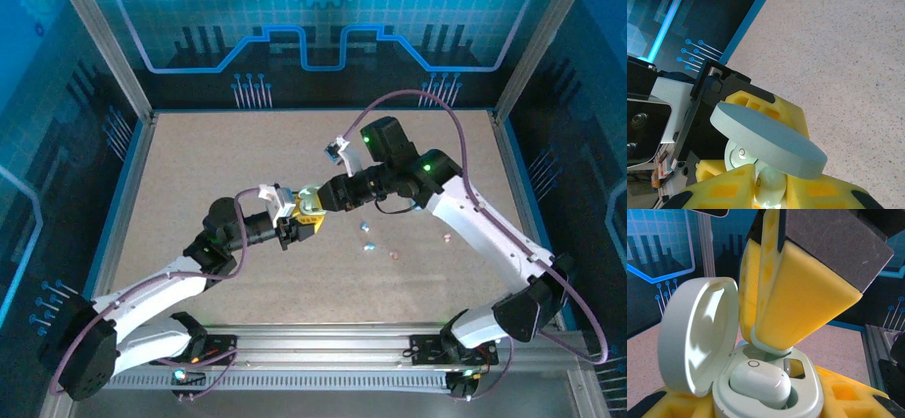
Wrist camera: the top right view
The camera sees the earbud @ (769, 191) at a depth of 0.082 meters.
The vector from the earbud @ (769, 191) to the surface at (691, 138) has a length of 0.084 meters.
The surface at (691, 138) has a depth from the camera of 0.138 meters.
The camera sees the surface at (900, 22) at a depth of 0.321 meters.
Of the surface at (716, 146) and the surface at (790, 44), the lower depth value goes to the surface at (716, 146).
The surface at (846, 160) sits 0.329 meters from the camera.
